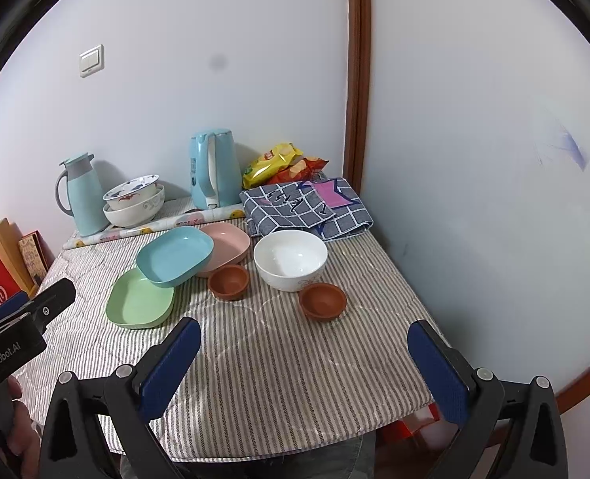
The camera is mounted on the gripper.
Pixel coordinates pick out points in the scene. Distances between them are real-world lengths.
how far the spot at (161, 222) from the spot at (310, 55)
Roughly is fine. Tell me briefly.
Roughly 63 cm.

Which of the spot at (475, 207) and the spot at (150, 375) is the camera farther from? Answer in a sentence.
My answer is the spot at (475, 207).

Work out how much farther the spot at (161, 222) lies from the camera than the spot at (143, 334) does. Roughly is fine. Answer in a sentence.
The spot at (161, 222) is farther by 23 cm.

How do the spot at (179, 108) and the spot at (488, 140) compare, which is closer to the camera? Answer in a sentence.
The spot at (488, 140) is the nearer one.

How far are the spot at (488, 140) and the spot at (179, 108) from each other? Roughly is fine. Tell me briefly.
74 cm or so.

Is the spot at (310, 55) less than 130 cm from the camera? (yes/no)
yes

